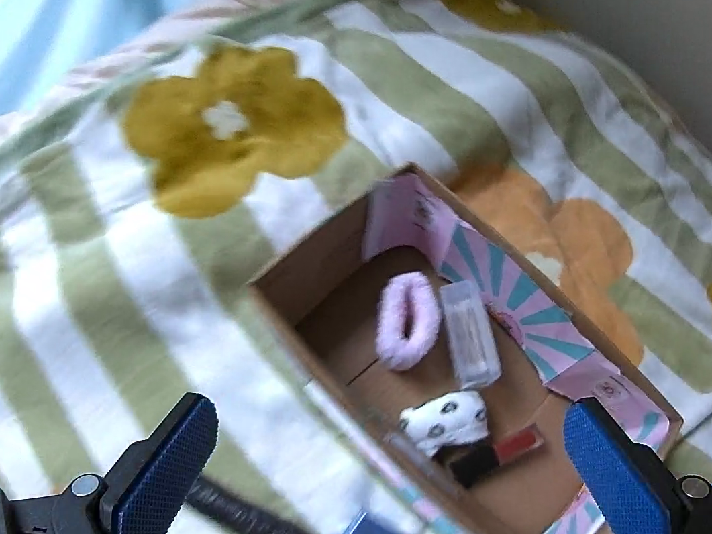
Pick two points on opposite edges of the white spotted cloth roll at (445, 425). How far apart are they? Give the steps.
Real span: about 4.7 cm
Edges: (437, 397), (452, 447)
Apparent span = sqrt((452 - 437)^2 + (447 - 397)^2) = 52 px
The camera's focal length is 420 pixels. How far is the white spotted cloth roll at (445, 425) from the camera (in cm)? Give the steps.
Depth = focal length * real span / apparent span = 420 * 4.7 / 52 = 38.0 cm
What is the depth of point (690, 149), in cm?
50.1
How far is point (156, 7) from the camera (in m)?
0.60
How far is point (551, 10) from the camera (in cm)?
61.6
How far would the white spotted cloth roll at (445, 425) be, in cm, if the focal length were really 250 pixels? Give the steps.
Depth = focal length * real span / apparent span = 250 * 4.7 / 52 = 22.6 cm
